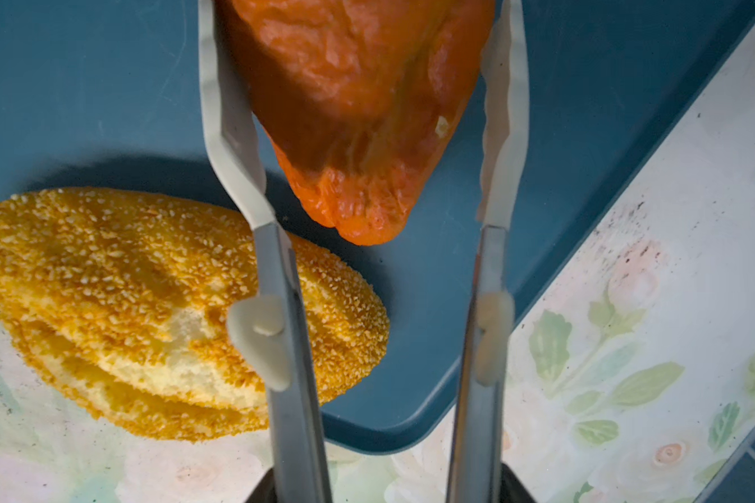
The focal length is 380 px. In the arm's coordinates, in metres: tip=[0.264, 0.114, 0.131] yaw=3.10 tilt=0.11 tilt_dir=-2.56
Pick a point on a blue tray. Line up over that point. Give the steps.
Blue tray: at (56, 75)
Spot straight below the gripper: (361, 314)
Offset right in the image: about -0.116 m
Offset up in the image: about 0.091 m
Image right, in the arm's axes = (cos(yaw), sin(yaw)) = (cos(3.10), sin(3.10)) = (-0.999, 0.042)
Image up, in the arm's axes = (-sin(yaw), cos(yaw)) = (-0.042, -0.999)
Move = offset right * image right + offset up * image up = -0.116 * (-0.999, 0.042) + 0.091 * (-0.042, -0.999) = (0.112, -0.096) m
Target = tip + move = (0.264, 0.114) + (0.112, -0.096) = (0.376, 0.018) m
Length of the move = sqrt(0.112^2 + (-0.096)^2) = 0.148 m
Already lined up (within 0.02 m)? 0.148 >= 0.02, so no
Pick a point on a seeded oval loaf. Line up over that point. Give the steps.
Seeded oval loaf: at (117, 274)
Spot straight below the gripper: (361, 314)
Offset right in the image: about -0.085 m
Offset up in the image: about 0.030 m
Image right, in the arm's axes = (cos(yaw), sin(yaw)) = (cos(3.10), sin(3.10)) = (-0.999, 0.042)
Image up, in the arm's axes = (-sin(yaw), cos(yaw)) = (-0.042, -0.999)
Move = offset right * image right + offset up * image up = -0.085 * (-0.999, 0.042) + 0.030 * (-0.042, -0.999) = (0.084, -0.034) m
Target = tip + move = (0.264, 0.114) + (0.084, -0.034) = (0.348, 0.080) m
Length of the move = sqrt(0.084^2 + (-0.034)^2) = 0.091 m
Already lined up (within 0.02 m)? 0.091 >= 0.02, so no
